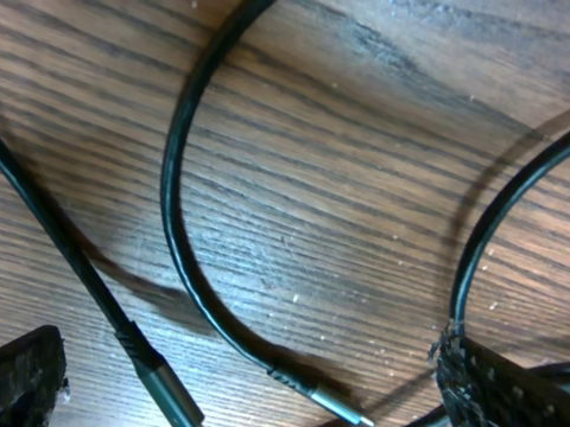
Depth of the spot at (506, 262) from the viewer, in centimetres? That's 12.3 cm.
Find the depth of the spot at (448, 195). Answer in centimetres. Approximately 11.1 cm.
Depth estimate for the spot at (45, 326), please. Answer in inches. Roughly 3.4 in.
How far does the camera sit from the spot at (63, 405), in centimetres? The depth is 14.1 cm.
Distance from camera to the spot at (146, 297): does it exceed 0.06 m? Yes.
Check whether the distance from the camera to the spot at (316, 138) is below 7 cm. No.
